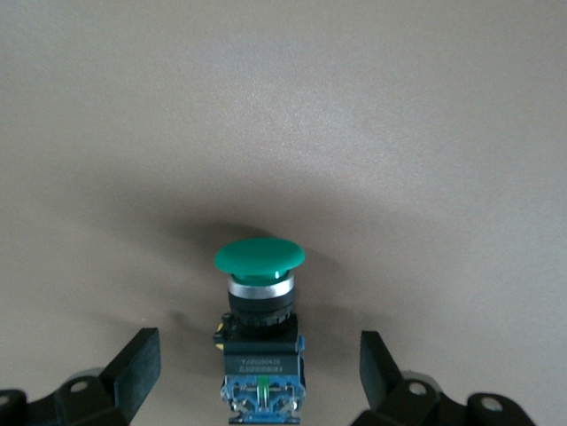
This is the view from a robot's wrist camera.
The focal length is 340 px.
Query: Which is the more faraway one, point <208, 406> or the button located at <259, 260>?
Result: point <208, 406>
